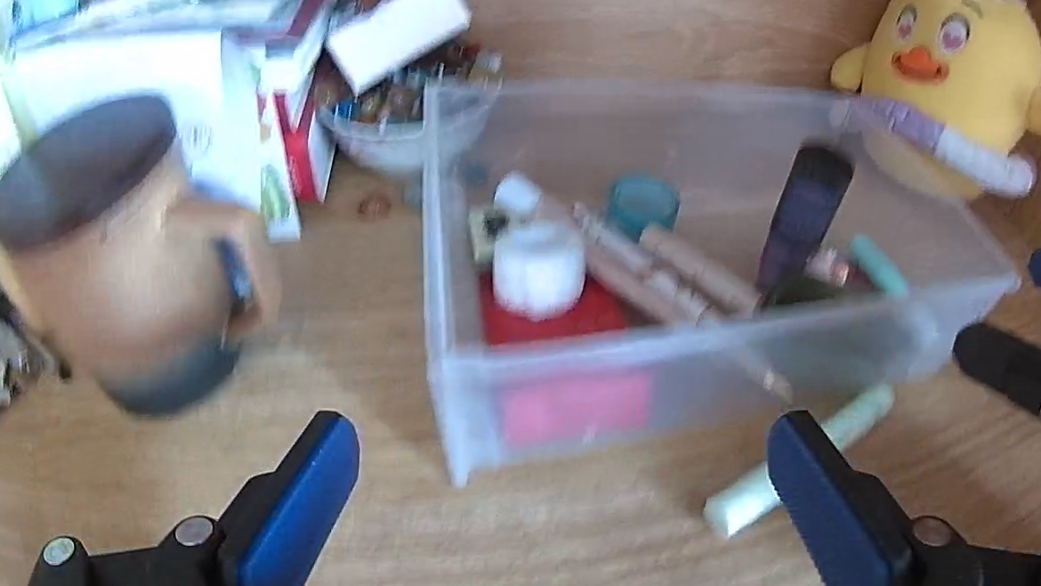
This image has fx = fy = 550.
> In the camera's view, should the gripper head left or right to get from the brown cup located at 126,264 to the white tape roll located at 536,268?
right
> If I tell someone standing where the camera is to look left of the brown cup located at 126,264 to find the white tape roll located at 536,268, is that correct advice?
no
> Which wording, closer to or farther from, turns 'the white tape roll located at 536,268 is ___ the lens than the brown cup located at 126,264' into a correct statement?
farther from
